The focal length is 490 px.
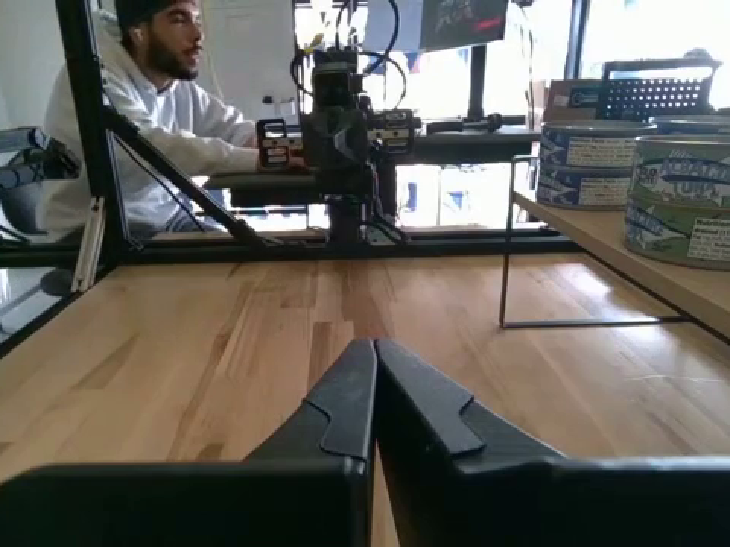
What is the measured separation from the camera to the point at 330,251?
0.762 m

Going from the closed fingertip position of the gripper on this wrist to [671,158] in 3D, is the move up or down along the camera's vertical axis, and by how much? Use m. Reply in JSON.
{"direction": "up", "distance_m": 0.080}

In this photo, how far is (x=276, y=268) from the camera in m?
0.728

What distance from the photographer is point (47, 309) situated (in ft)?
1.906

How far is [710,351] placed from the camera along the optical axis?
0.484 m

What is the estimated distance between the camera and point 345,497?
0.035 m

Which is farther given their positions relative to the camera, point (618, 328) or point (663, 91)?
point (663, 91)

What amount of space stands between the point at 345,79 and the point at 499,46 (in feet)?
2.237

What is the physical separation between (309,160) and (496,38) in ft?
2.181

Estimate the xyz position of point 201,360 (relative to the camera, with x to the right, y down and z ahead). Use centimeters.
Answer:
(-15.9, 8.5, 47.1)

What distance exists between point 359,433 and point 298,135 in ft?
1.846

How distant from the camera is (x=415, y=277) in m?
0.684

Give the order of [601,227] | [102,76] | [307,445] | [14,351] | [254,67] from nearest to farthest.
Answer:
[307,445] < [601,227] < [14,351] < [102,76] < [254,67]

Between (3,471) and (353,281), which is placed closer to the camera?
(3,471)

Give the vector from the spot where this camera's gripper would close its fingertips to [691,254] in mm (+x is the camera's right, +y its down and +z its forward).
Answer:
(172, -29, 166)

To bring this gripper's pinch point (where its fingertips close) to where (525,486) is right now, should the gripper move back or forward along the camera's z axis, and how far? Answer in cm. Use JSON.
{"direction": "back", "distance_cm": 6.8}

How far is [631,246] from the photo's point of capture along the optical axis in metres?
0.306

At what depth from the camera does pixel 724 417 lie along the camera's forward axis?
390 millimetres

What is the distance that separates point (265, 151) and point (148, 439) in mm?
359

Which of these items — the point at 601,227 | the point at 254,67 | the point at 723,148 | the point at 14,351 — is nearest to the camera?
the point at 723,148

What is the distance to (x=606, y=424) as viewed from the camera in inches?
15.04

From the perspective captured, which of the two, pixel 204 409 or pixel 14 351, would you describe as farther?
pixel 14 351

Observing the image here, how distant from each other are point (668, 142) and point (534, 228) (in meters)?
0.560

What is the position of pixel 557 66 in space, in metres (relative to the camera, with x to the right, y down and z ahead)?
(1.237, -1.342, 3.265)

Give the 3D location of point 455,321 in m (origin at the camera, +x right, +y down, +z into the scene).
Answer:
(0.099, 0.053, 0.553)

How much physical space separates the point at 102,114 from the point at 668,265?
69.7cm

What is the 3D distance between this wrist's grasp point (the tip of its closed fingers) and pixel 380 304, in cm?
48.6
